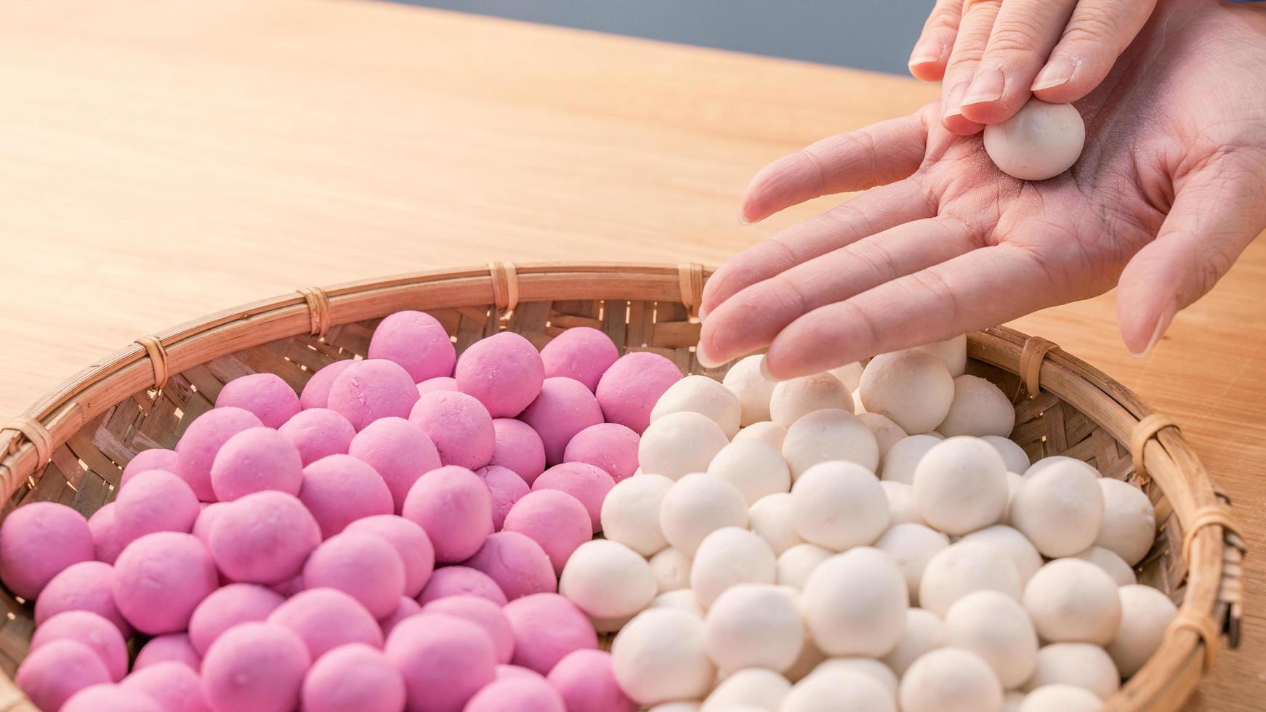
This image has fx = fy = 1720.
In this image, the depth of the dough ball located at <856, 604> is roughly 350mm.
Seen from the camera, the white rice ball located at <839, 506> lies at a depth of 374mm.
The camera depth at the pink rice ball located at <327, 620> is 353mm.
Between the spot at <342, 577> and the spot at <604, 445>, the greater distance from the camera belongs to the spot at <604, 445>.
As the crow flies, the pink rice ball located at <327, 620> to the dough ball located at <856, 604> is 108mm.
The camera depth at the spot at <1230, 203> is 395mm.
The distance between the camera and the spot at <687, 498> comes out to 387mm.
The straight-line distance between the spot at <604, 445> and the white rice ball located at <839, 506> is 84mm.
